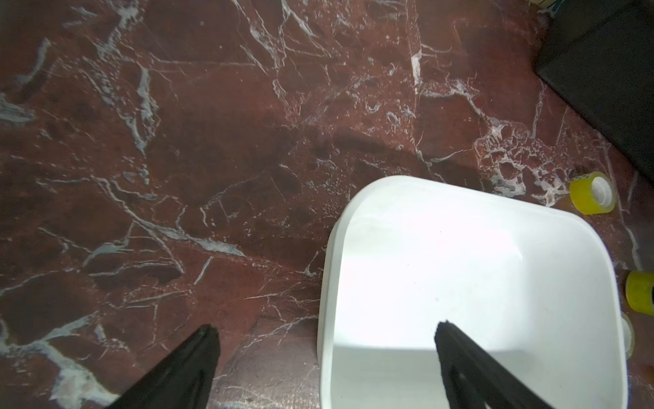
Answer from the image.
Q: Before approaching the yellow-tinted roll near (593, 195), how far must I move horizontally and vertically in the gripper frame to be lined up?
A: right by 0.321m, down by 0.028m
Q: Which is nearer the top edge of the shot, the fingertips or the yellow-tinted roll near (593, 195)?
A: the yellow-tinted roll near (593, 195)
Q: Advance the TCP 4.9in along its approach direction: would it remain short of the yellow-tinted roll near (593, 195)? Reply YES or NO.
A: YES
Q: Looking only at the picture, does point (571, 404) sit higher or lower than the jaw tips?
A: lower
